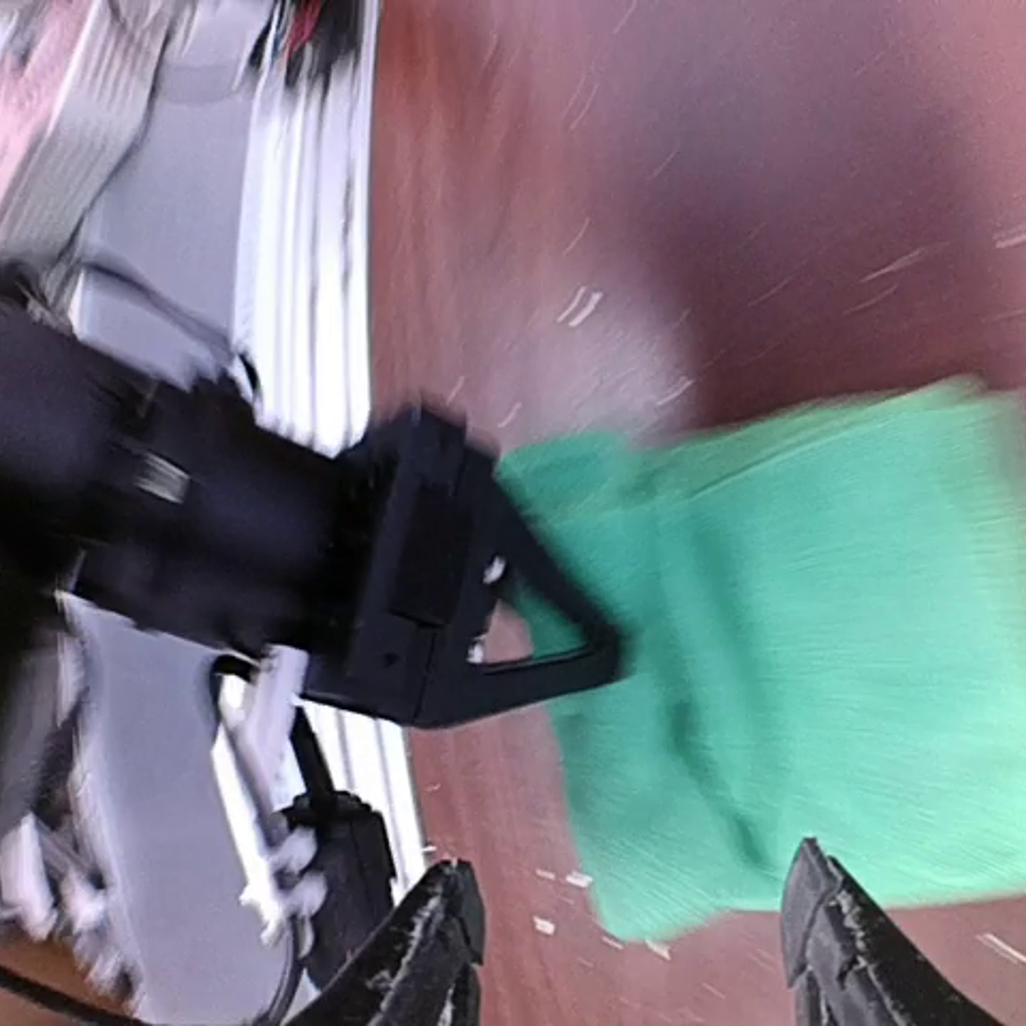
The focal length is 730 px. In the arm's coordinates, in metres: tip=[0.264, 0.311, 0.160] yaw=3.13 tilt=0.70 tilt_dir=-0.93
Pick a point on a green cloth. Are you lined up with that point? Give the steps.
Green cloth: at (832, 582)
Spot straight below the gripper: (833, 730)
Error right in the image ≈ 0.001 m
Error up in the image ≈ 0.046 m
Image right, in the arm's axes = (cos(yaw), sin(yaw)) = (cos(3.13), sin(3.13)) = (-1.000, 0.012)
Image up, in the arm's axes = (-sin(yaw), cos(yaw)) = (-0.012, -1.000)
Move = error right · image right + error up · image up = 0.001 · (-1.000, 0.012) + 0.046 · (-0.012, -1.000) = (-0.002, -0.046) m
Goal = tip + move = (0.264, 0.311) + (-0.002, -0.046) = (0.262, 0.265) m
Length of the move = √((-0.002)² + (-0.046)²) = 0.046 m
Lined up (within 0.02 m)? 0.046 ≥ 0.02, so no
